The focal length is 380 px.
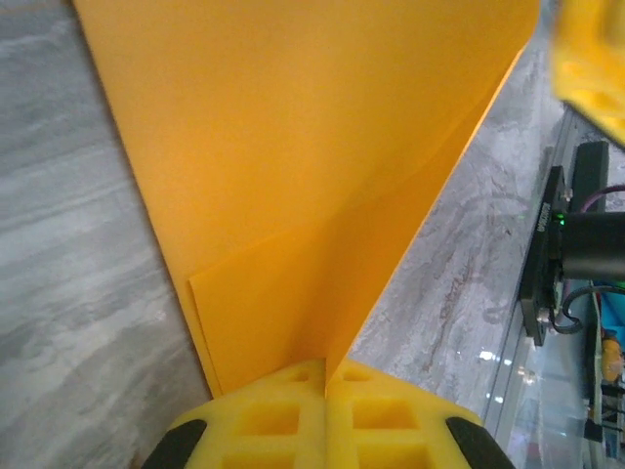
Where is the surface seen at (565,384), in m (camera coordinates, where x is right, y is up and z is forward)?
(0.319, -0.192, 0.486)

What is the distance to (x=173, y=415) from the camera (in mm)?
75

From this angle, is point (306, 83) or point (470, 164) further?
point (470, 164)

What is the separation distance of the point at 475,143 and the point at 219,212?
179 millimetres

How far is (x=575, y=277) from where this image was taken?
1.128ft

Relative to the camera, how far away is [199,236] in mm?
79

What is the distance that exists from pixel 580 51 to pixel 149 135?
85 mm

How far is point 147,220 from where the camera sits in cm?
7.1

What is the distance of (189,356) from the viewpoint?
0.08 meters

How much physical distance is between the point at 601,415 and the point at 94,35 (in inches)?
34.52

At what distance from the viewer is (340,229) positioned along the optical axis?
0.10m

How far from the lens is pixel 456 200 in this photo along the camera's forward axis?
192mm

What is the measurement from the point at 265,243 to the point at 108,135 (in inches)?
1.56

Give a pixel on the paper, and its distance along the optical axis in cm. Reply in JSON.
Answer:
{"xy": [294, 147], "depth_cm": 9.5}

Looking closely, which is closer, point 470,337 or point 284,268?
point 284,268

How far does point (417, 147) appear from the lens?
11.7cm

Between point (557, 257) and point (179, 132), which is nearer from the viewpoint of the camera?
point (179, 132)

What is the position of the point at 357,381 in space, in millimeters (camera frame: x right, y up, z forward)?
(8, -29, 76)
